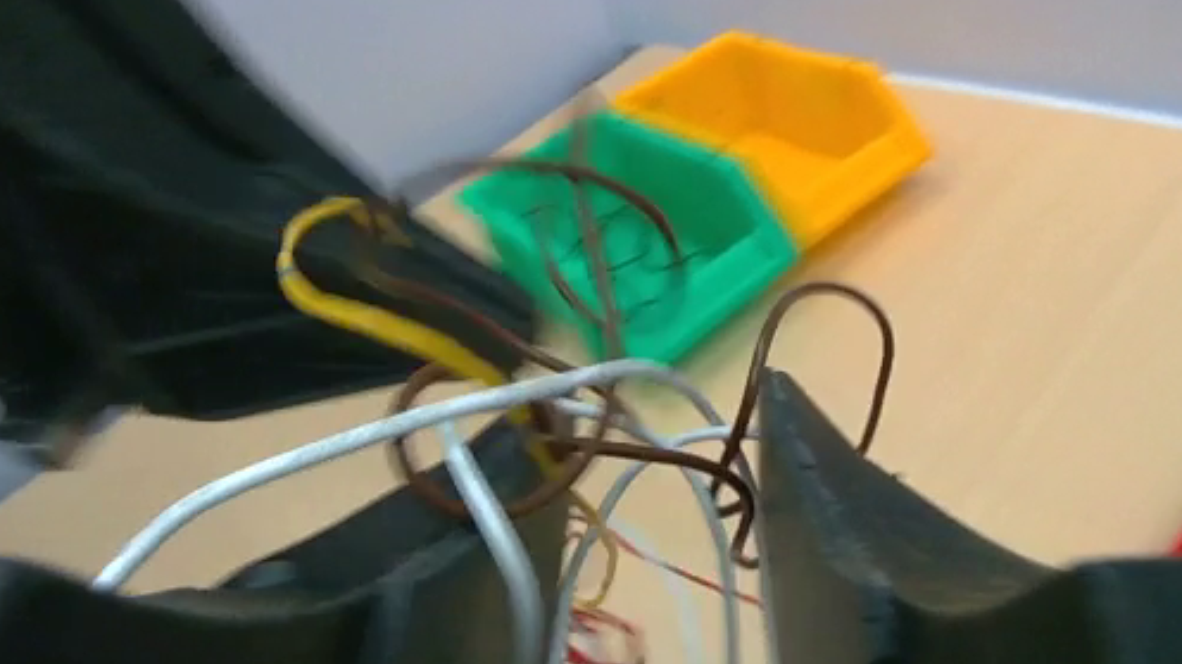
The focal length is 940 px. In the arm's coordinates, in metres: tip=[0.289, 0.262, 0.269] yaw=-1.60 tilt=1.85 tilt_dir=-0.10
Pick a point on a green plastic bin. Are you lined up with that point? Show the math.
Green plastic bin: at (736, 246)
Spot straight below the gripper: below the picture
Offset right in the picture ≈ -0.020 m
Offset up in the picture ≈ 0.337 m
Picture right, in the arm's axes = (cos(yaw), sin(yaw)) = (cos(-1.60), sin(-1.60)) = (-0.029, -1.000)
Picture up, in the arm's axes = (-sin(yaw), cos(yaw)) = (1.000, -0.029)
Move = offset right · picture right + offset up · picture up = -0.020 · (-0.029, -1.000) + 0.337 · (1.000, -0.029) = (0.338, 0.010) m
Target = tip + move = (0.289, 0.262) + (0.338, 0.010) = (0.627, 0.272) m
Length of the move = √(0.338² + 0.010²) = 0.338 m
Lined up (within 0.02 m)? 0.338 ≥ 0.02, so no
